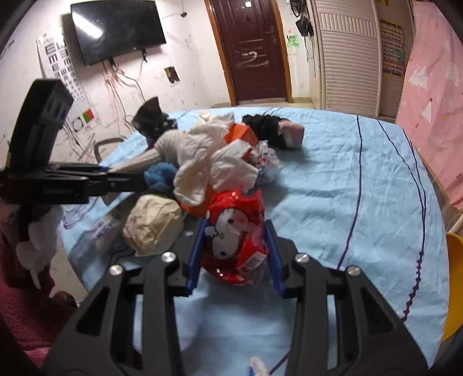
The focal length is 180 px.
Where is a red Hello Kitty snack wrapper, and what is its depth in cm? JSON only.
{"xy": [235, 245], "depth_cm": 10.2}
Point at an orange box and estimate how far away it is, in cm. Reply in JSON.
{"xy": [238, 131], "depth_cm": 15.5}
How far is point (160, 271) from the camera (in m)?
0.067
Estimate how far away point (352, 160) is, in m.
0.174
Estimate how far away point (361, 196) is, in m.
0.137
